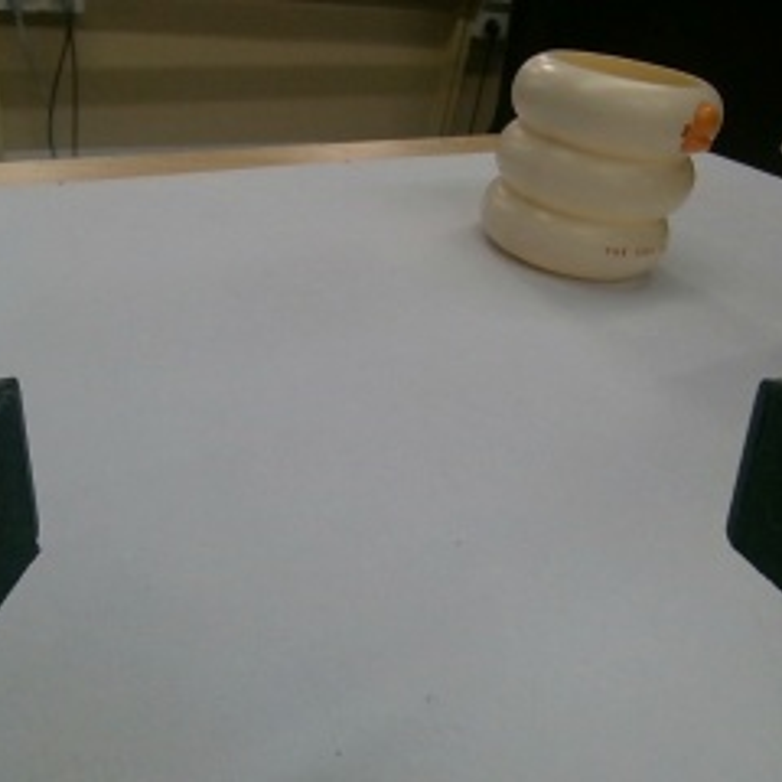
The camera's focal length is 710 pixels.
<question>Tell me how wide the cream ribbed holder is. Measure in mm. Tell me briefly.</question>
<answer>A grasp on the cream ribbed holder requires a jaw opening of about 97 mm.</answer>
